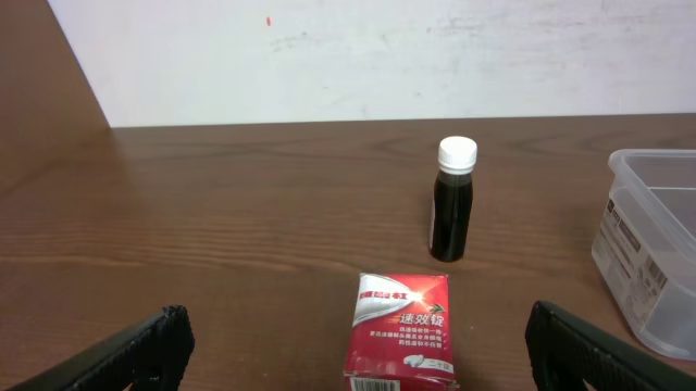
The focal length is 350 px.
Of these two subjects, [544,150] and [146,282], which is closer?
[146,282]

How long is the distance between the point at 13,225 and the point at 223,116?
31.9 cm

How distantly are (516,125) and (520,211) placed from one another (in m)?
0.22

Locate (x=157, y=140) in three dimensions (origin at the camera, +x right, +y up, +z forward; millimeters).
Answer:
(-325, 94, 591)

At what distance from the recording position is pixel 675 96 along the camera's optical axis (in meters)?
0.53

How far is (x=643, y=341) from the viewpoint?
0.25m

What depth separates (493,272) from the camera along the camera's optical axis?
1.039ft

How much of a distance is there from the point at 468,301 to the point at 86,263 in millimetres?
376

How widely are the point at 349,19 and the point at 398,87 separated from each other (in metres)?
0.12

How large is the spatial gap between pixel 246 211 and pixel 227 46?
0.29 meters

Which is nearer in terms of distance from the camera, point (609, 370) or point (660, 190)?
point (609, 370)

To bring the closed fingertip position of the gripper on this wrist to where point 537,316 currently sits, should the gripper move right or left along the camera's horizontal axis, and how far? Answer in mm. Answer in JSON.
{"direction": "right", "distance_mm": 49}

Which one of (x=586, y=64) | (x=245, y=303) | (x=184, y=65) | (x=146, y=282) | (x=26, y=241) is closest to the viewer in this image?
(x=245, y=303)

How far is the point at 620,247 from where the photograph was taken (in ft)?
0.87

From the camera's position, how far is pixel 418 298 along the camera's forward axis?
0.739 feet

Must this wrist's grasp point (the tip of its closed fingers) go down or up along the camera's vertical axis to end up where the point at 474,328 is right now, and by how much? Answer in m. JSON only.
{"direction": "down", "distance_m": 0.069}

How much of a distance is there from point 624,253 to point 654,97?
0.42 m

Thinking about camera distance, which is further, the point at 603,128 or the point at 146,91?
the point at 146,91

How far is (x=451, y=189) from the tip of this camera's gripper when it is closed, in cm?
21.6

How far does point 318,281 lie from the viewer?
12.64 inches

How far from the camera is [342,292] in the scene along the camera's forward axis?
0.31 m

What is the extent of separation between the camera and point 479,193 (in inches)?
16.24

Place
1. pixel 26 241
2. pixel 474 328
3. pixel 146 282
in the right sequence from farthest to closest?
pixel 26 241 > pixel 146 282 > pixel 474 328

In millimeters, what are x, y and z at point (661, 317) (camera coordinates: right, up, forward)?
(203, -79, 227)

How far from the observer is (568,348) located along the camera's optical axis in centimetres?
7.7

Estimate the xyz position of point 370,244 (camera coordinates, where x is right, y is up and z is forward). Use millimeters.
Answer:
(20, -49, 355)

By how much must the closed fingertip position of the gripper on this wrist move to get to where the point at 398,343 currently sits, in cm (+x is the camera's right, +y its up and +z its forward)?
(2.9, -5.0, 10.5)
